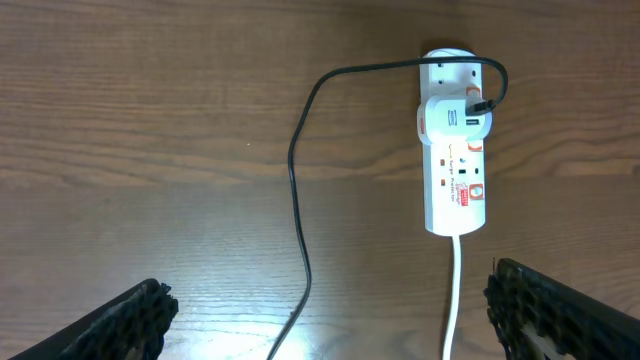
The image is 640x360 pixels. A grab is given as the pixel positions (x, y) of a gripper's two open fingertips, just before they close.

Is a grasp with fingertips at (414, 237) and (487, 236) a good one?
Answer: No

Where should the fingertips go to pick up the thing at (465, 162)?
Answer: [[413, 170], [486, 167]]

